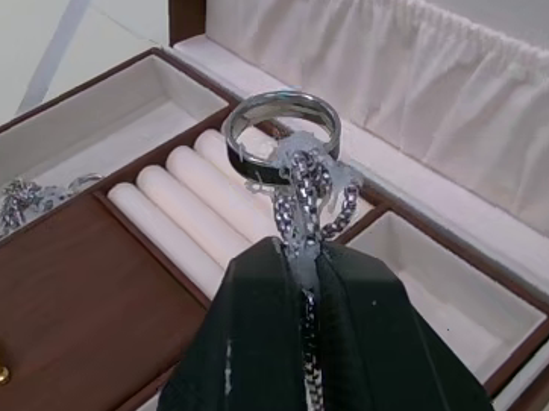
How far back from the lens is the point at (x=337, y=37) in centimetres? approximately 23.4 cm
Length of the straight line joining the point at (x=317, y=282) and the point at (x=69, y=102) in centimetres? approximately 21.0 cm
depth check: the point at (x=138, y=32) beyond the point at (x=99, y=402)? (Y/N) Y
What's the z-distance of the point at (x=62, y=296) from the camera in centimetres? approximately 18.6 cm
Is the point at (x=69, y=102) at less than 10 cm from the camera? (Y/N) N
From the camera, how far is the point at (x=317, y=282) in centimetres? approximately 8.7 cm
Give me the direct distance from the point at (x=337, y=37) to the point at (x=99, y=402). In centimetres, please. approximately 15.8 cm
Length of the straight line joining the point at (x=307, y=62) and the point at (x=138, y=32) in centimetres? approximately 17.3 cm
